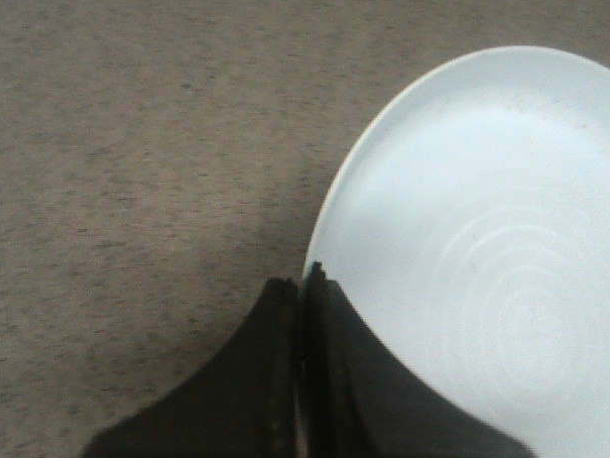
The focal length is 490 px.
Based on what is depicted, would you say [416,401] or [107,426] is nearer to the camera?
[416,401]

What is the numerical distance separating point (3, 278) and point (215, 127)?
15.5 cm

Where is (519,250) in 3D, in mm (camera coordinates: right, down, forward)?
(77, 8, 179)

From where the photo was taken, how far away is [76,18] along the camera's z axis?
362mm

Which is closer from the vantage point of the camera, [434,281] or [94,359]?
[434,281]

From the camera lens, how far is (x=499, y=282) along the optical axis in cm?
17.6

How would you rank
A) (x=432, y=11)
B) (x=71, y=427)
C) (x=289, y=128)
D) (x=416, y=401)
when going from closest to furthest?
(x=416, y=401) → (x=71, y=427) → (x=289, y=128) → (x=432, y=11)

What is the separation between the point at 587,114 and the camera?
0.182 metres

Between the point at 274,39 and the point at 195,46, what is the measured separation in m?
0.061

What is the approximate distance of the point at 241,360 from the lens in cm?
8.3

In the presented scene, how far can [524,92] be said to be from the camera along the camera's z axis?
0.576ft

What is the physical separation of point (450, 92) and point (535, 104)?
0.115 ft

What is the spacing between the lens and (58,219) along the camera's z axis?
29.7 centimetres

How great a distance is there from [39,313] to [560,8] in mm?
469

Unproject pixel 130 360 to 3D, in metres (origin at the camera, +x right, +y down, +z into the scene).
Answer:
(-0.094, 0.071, 0.272)

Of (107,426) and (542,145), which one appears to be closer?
(542,145)

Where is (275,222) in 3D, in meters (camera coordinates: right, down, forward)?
(-0.019, -0.004, 0.314)

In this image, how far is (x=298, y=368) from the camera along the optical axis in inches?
4.10

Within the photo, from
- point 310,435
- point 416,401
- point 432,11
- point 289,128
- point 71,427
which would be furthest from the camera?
point 432,11

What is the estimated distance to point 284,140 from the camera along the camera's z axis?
340mm

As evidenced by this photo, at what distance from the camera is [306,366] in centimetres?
11.0

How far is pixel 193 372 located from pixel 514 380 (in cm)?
16.7
